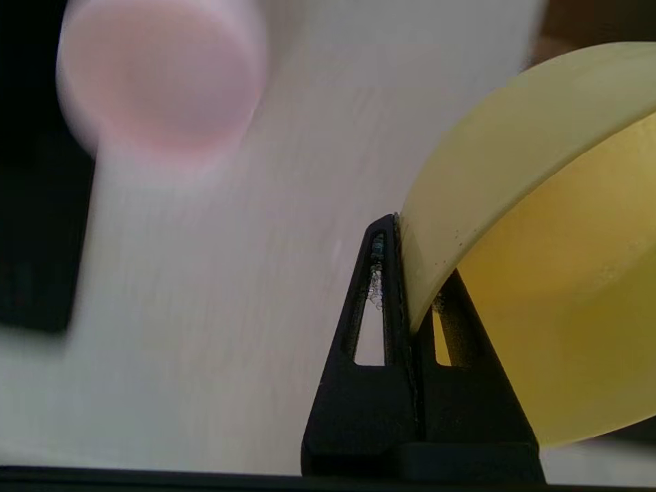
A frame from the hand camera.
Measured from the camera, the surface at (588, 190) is 15 cm away.
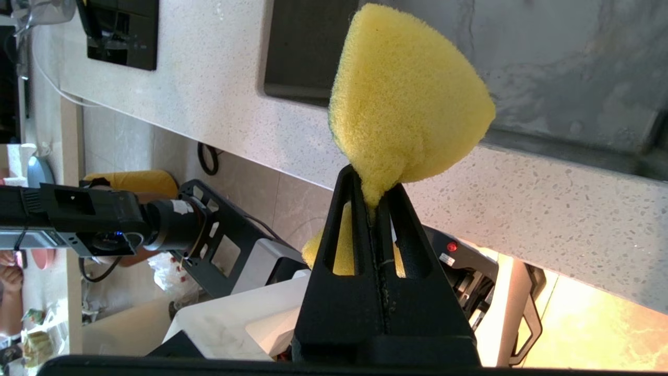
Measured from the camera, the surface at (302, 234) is 162 cm away.
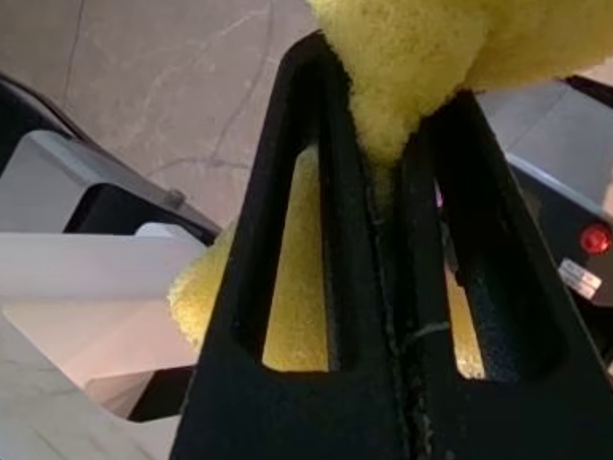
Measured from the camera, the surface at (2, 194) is 55 cm away.
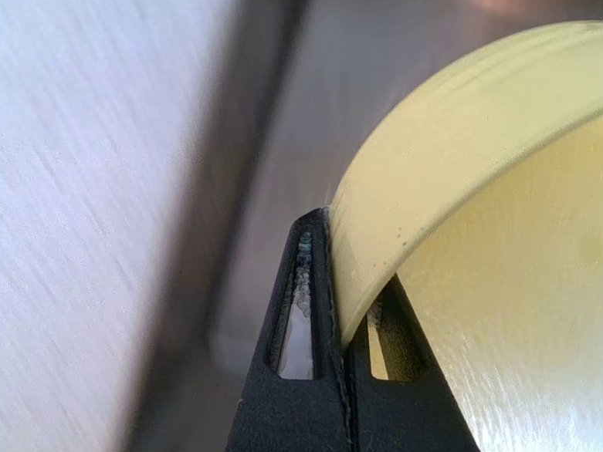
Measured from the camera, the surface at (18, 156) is 23 cm away.
